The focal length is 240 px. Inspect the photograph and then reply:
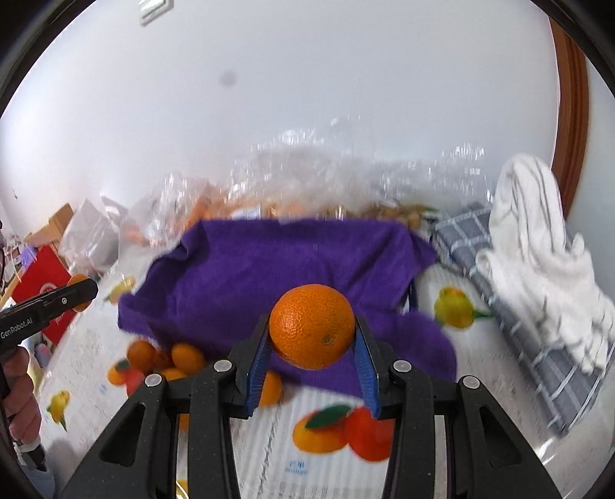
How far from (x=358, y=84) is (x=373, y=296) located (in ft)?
1.054

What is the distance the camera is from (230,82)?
1.018 feet

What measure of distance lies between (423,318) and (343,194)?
209 millimetres

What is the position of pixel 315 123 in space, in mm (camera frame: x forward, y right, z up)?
(348, 5, 228)

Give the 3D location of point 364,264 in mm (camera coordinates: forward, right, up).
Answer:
(279, 62, -5)

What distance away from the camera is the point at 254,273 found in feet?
0.992

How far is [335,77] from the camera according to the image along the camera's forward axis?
29.2 cm

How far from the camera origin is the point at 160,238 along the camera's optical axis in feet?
1.208

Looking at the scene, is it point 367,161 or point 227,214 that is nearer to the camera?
point 367,161

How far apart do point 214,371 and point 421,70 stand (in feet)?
1.443

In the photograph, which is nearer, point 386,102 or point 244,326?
point 244,326

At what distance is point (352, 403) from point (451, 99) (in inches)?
17.53

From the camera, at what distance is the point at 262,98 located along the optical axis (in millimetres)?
328

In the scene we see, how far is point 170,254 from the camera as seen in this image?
0.299m

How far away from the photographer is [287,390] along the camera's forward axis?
0.602ft

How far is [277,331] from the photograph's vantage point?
3.92 inches

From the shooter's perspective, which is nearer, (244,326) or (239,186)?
(244,326)
